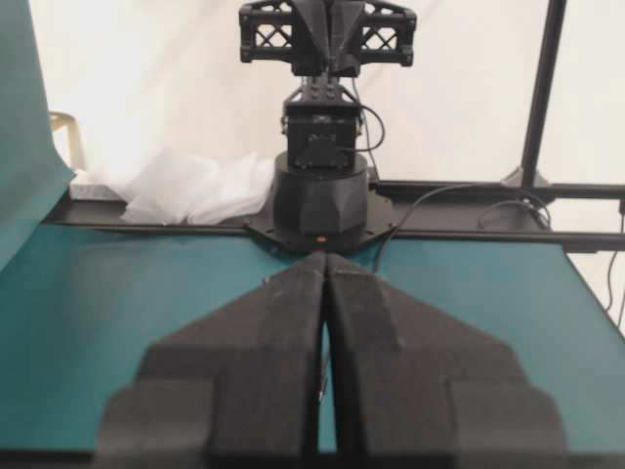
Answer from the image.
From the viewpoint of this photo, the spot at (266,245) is 764 mm away.
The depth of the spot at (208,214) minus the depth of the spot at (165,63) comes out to -377 mm.
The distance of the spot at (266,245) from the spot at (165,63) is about 592 mm.
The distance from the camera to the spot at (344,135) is 726 mm.
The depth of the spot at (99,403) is 535 mm.
